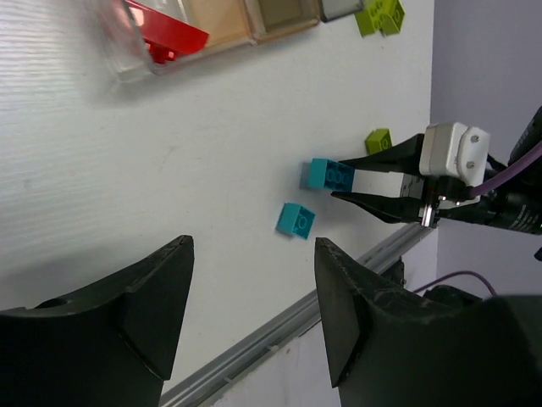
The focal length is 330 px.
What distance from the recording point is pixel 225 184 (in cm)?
30.7

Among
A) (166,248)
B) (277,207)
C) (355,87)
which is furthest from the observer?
(355,87)

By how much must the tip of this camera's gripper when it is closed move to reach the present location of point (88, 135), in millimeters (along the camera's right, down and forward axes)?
(-112, -64, 70)

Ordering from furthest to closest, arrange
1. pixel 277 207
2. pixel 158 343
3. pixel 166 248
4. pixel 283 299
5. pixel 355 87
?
pixel 355 87 → pixel 283 299 → pixel 277 207 → pixel 166 248 → pixel 158 343

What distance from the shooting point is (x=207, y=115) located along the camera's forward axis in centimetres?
28.3

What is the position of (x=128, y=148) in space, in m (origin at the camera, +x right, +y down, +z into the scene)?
(-0.099, -0.042, 0.240)

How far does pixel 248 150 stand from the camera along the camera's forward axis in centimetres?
32.0

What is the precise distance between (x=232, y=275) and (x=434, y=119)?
0.57 meters

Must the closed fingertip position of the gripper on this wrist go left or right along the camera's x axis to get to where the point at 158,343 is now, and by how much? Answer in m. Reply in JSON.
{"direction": "left", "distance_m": 0.027}

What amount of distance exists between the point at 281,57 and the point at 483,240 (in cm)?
60.2

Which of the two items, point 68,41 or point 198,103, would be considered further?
point 198,103

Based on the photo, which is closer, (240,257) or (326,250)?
(326,250)

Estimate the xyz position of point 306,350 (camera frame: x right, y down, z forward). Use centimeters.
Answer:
(5.4, 18.8, 43.2)

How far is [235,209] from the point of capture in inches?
12.61

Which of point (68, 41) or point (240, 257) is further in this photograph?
point (240, 257)

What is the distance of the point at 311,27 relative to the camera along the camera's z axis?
262mm

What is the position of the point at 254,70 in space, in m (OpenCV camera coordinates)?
(-0.010, -0.128, 0.311)

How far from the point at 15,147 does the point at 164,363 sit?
0.17 m

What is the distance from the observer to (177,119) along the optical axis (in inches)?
10.38

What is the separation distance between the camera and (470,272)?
28.34 inches

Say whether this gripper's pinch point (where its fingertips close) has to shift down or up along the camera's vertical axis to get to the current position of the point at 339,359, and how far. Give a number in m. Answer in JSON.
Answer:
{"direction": "down", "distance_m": 0.029}

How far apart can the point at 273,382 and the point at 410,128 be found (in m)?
0.46

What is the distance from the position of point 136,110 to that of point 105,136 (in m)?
0.03

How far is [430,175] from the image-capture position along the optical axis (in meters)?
0.26

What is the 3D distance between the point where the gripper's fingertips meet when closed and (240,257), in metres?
0.19

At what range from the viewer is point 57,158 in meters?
0.21

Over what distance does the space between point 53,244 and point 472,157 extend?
0.990 ft
